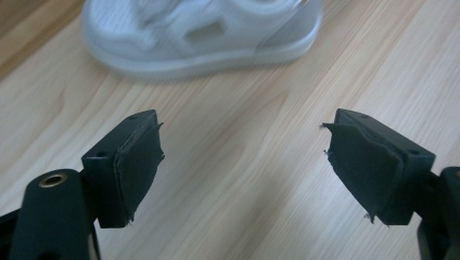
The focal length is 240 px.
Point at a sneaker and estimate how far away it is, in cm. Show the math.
Location: (201, 33)
Opposite edges: (85, 39), (314, 39)
Apparent span = 314 − 85 = 229 px
True span ≈ 15.0 cm
Distance from the camera = focal length × true span ÷ apparent span = 240 × 15.0 ÷ 229 = 15.7 cm
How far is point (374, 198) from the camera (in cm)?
7.7
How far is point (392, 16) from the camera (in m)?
0.186
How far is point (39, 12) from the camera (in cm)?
20.4
